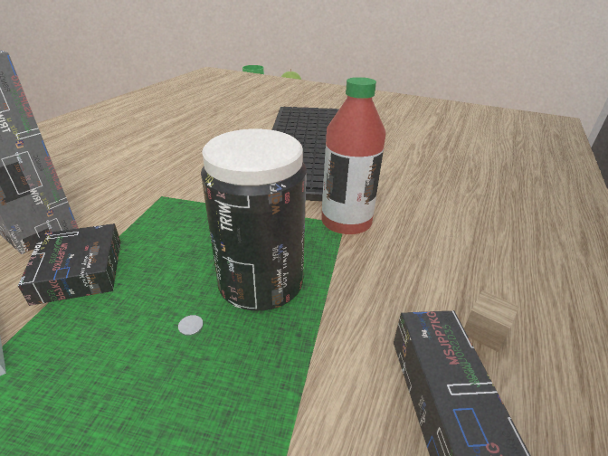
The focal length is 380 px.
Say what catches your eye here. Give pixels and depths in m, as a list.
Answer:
- bottle (353,160): 0.400 m
- box (71,264): 0.359 m
- jar (256,215): 0.285 m

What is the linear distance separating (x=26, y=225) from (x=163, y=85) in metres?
0.672

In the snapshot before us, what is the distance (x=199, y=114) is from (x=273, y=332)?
0.599 m

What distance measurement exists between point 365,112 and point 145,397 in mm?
323

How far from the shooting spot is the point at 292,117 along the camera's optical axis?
2.430 ft

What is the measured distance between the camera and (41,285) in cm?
34.2

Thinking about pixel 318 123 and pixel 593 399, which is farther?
pixel 318 123

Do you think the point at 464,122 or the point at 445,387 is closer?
the point at 445,387

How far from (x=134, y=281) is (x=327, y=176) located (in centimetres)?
23.5

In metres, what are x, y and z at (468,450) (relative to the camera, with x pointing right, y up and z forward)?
(0.095, -0.129, 0.220)

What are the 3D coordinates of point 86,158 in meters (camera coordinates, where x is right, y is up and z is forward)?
(-0.356, 0.113, 0.610)

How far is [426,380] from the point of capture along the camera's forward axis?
0.256m

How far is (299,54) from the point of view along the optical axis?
8.348 ft

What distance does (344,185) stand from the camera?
41.9 centimetres

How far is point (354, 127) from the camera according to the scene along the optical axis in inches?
15.22

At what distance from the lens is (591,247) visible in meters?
0.447

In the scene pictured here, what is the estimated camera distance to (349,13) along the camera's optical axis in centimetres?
240.6
